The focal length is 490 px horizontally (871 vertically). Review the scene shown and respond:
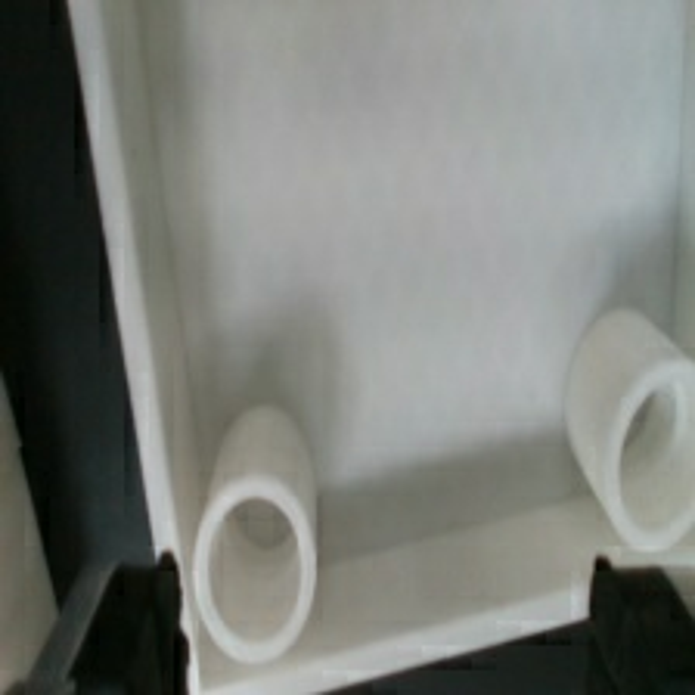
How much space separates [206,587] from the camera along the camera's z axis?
0.13 metres

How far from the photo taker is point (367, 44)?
13.7 cm

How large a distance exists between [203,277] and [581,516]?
0.414 feet

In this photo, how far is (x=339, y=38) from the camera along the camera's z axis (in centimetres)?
13.6

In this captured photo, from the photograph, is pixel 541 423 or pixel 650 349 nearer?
pixel 650 349

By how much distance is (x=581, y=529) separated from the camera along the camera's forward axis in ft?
0.51

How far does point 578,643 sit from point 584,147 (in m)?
0.10

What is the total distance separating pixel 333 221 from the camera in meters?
0.14

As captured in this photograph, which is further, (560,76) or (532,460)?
(532,460)

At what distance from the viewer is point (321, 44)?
136 mm

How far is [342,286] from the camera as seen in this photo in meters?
0.15

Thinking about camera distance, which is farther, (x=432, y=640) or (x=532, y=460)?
(x=532, y=460)

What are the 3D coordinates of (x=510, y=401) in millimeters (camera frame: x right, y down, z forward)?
(51, 11, 158)

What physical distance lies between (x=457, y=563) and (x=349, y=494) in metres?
0.04

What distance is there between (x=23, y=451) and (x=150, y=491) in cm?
5.6

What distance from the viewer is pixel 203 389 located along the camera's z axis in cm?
15.0

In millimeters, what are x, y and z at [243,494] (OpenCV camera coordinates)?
(-29, 23, 129)

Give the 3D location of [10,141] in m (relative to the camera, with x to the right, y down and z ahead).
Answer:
(-0.095, -0.032, 0.137)

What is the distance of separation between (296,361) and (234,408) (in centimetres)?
2.1

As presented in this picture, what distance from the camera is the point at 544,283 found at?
0.15 metres

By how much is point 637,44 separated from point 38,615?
205mm
